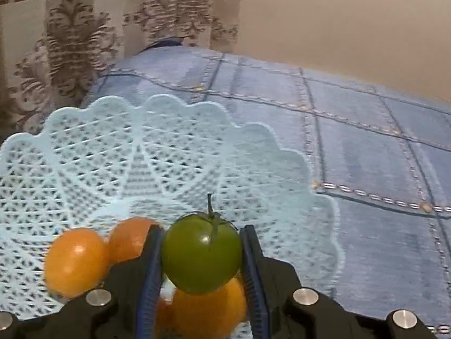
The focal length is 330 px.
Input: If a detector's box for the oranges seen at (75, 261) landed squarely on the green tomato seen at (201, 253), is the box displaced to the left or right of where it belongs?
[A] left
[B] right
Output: B
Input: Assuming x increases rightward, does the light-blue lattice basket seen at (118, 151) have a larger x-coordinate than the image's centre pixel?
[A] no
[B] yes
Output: A
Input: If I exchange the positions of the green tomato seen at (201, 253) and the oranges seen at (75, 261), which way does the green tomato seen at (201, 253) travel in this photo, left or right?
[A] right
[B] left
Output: B
